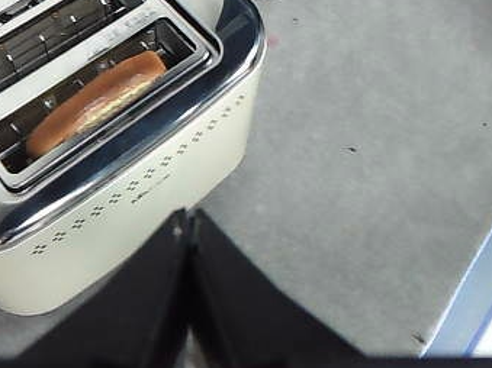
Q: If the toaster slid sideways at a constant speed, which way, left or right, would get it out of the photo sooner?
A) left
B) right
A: A) left
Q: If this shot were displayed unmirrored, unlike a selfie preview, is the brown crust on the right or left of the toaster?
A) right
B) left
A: A) right
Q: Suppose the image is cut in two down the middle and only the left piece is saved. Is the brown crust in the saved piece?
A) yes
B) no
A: A) yes
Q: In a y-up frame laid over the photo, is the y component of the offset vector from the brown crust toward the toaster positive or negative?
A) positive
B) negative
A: B) negative
